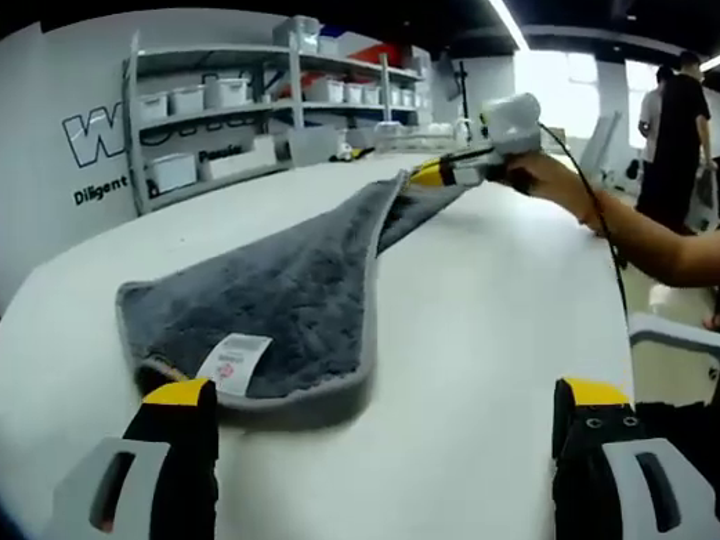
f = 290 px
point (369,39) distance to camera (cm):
360.9
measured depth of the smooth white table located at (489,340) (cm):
17.2
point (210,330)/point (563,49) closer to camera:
point (210,330)
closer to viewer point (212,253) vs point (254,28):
point (212,253)
